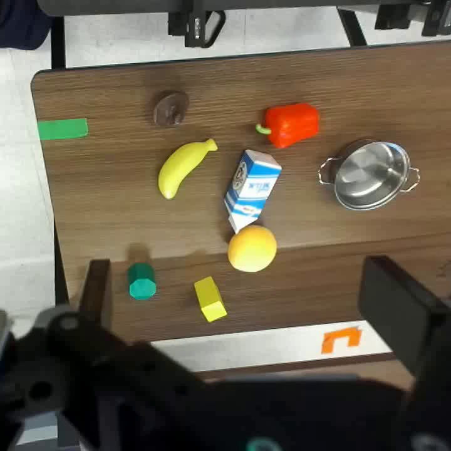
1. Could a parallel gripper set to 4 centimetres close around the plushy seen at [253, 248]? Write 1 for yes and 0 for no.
0
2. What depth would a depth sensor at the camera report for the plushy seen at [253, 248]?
About 66.5 centimetres.
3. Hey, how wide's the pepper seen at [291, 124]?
It's about 5.0 centimetres across.
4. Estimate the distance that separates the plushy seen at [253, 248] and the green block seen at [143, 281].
The distance is about 16.7 centimetres.
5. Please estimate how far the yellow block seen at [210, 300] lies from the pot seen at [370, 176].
About 29.0 centimetres, straight-line.
